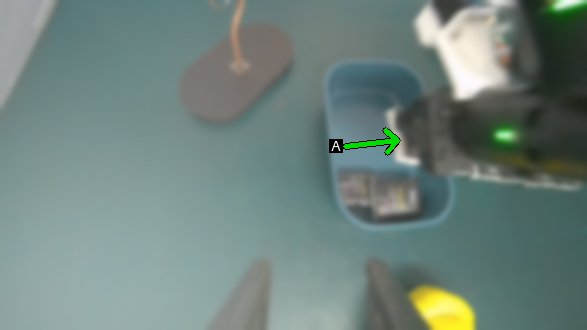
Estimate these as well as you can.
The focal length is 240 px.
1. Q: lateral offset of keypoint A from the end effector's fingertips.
right by 3.6 inches
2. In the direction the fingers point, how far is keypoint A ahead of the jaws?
7.2 inches
